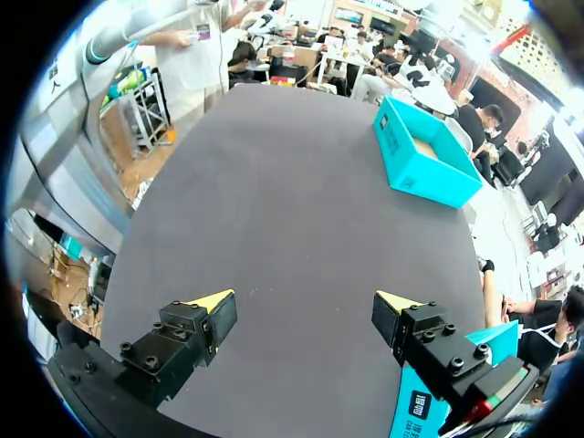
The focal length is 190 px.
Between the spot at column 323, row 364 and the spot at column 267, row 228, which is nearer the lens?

The spot at column 323, row 364

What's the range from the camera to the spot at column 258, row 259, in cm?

Approximately 34.0cm

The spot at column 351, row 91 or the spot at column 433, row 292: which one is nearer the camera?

The spot at column 433, row 292

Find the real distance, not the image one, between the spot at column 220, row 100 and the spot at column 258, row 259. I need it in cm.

Approximately 69.9cm

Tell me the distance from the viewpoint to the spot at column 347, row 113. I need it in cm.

Approximately 67.6cm

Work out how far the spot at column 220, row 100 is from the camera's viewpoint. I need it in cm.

Approximately 62.3cm

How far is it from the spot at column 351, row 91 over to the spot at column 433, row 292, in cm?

Approximately 271.7cm

